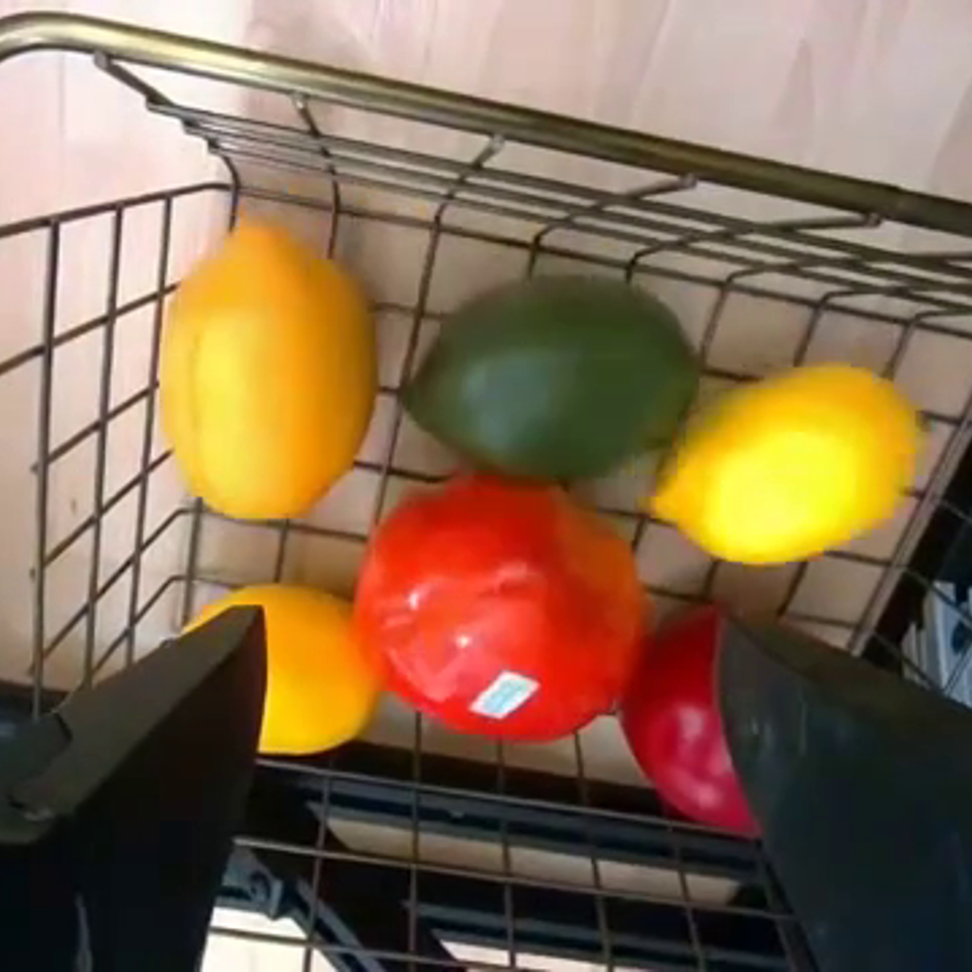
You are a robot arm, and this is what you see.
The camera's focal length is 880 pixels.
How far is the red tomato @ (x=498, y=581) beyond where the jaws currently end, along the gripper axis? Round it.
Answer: It's 11 centimetres.
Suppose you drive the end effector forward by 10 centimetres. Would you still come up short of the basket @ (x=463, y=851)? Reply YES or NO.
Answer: YES
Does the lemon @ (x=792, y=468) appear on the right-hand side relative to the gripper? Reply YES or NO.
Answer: YES
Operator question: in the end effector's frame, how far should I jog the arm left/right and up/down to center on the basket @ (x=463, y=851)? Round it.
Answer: Shift 2 centimetres right and 17 centimetres down.
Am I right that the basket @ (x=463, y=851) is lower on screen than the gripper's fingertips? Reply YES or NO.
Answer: YES.
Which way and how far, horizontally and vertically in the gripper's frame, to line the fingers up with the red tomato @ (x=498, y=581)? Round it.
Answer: You'd move 2 centimetres right and 4 centimetres down.
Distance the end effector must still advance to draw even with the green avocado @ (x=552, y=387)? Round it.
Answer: Approx. 11 centimetres.
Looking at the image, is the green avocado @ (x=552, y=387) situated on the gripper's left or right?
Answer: Looks like right.
